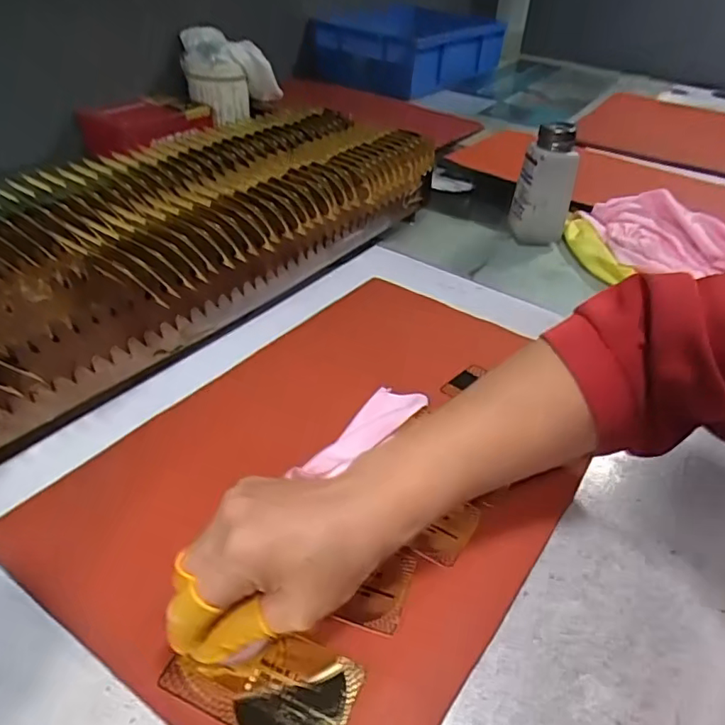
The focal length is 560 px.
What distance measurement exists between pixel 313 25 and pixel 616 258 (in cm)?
85.5

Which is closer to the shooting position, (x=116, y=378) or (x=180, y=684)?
(x=180, y=684)

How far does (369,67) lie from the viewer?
1.146 m

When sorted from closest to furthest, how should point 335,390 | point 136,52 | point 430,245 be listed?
1. point 335,390
2. point 430,245
3. point 136,52

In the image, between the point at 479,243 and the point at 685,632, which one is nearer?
the point at 685,632

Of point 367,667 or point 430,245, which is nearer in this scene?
point 367,667

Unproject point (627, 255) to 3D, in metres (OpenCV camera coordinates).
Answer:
(0.288, -0.116, 0.611)

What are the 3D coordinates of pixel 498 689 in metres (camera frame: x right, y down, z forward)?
(0.066, 0.160, 0.267)

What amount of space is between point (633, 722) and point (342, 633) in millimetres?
145

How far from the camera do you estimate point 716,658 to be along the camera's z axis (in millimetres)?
283

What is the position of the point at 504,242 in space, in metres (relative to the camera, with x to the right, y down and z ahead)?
(0.174, -0.146, 0.690)

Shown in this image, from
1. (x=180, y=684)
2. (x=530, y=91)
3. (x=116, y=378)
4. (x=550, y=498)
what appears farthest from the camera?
(x=530, y=91)

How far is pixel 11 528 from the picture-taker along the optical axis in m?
0.325

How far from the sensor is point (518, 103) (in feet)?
3.731

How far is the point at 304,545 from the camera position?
9.64 inches

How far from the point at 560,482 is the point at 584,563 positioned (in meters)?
0.056

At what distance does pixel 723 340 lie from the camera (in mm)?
259

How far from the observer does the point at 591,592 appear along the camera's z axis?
1.022ft

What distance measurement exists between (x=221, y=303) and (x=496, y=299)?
0.280m

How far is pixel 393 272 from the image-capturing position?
63.5cm

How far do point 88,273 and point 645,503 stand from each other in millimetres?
425

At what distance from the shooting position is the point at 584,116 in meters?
1.147

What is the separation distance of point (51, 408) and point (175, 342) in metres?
0.101
